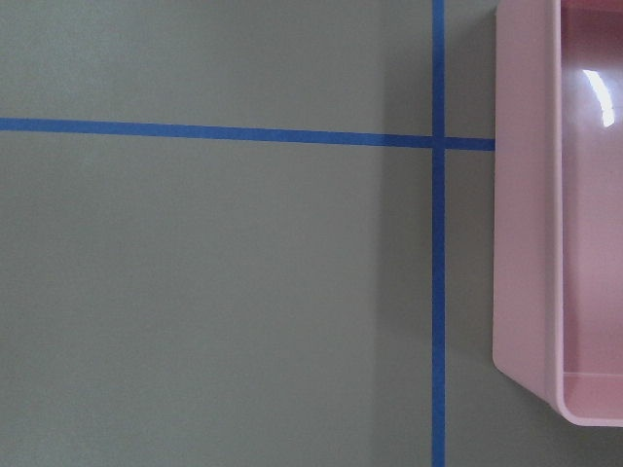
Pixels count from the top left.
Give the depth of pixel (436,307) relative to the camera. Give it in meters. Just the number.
0.338
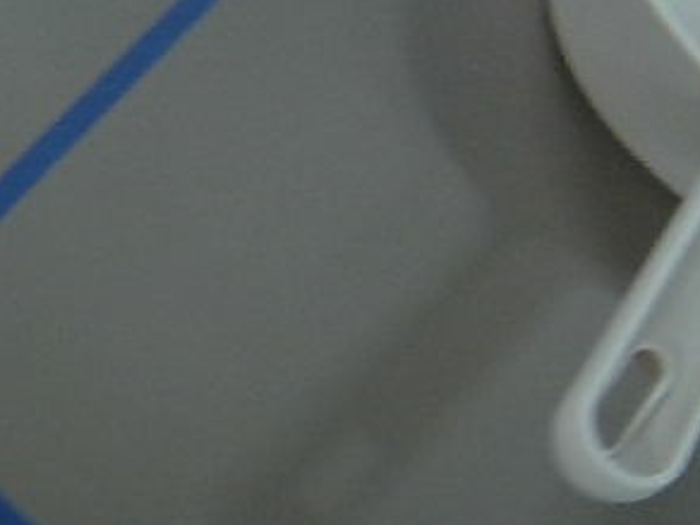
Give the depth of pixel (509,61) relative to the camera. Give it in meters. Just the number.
0.408
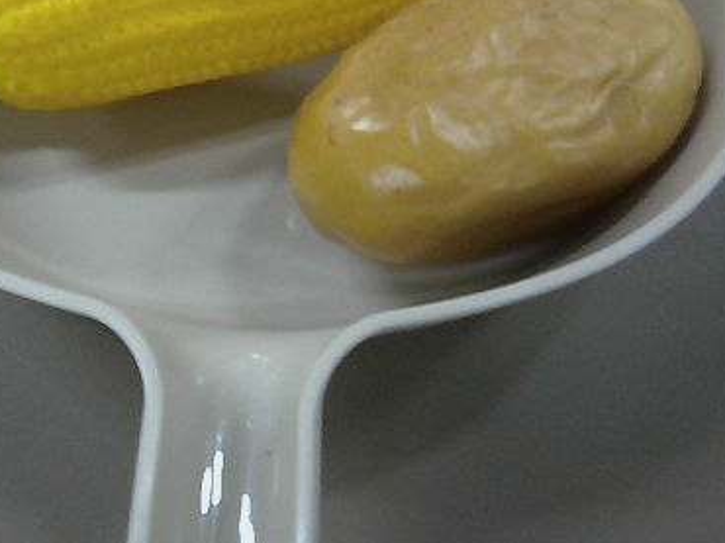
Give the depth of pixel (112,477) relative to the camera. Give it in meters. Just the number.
0.209
